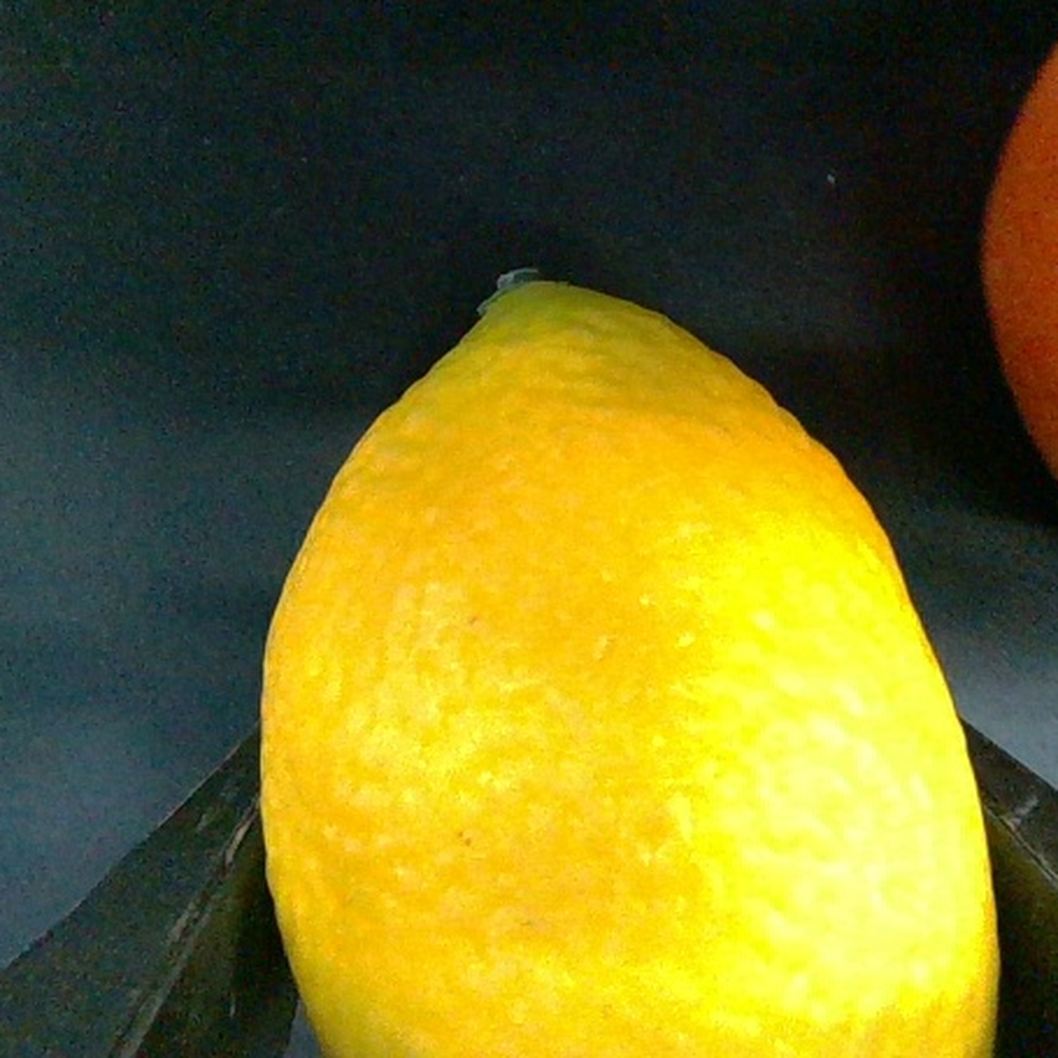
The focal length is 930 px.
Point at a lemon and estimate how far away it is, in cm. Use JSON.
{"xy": [622, 687], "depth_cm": 5.9}
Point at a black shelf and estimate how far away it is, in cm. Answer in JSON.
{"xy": [66, 291], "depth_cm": 11.0}
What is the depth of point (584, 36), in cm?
11.0
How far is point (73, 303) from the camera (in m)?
0.11
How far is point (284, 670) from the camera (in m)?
0.07
